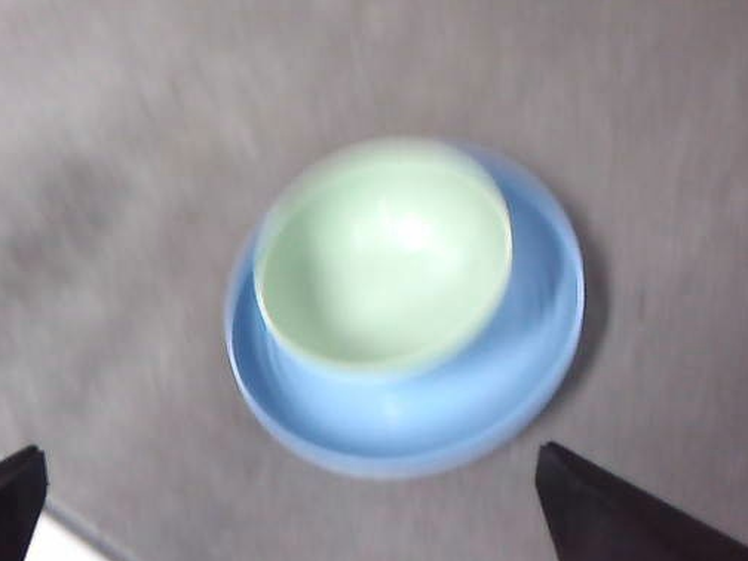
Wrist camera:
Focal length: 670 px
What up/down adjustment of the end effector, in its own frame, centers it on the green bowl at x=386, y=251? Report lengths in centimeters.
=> 4.2 down
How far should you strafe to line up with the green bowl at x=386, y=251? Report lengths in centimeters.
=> 5.7 right
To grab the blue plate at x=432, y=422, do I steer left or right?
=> right
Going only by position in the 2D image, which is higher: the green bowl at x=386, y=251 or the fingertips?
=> the green bowl at x=386, y=251
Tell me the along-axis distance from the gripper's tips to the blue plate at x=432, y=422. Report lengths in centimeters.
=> 20.4
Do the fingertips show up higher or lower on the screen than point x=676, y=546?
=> higher
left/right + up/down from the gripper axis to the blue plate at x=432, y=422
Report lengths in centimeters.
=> 7.5 right / 11.4 down
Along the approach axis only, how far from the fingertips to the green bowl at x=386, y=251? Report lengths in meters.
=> 0.279
